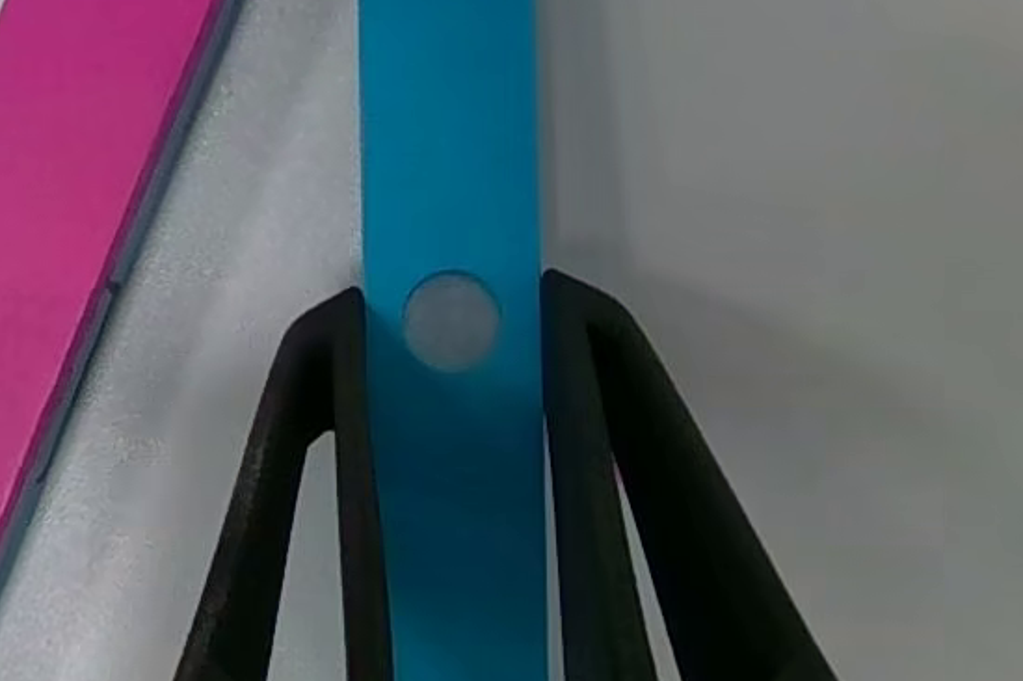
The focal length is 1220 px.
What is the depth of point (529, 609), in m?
0.124
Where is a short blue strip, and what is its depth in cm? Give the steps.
Location: (447, 66)
Edges: (370, 327), (541, 320)
Apparent size = √((541 − 370)² + (327 − 320)²) = 171 px
Physical size ≈ 1.7 cm
Distance from the camera = focal length × physical size / apparent size = 1220 × 1.7 / 171 = 12.1 cm
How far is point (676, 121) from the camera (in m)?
0.131
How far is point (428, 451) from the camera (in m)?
0.124
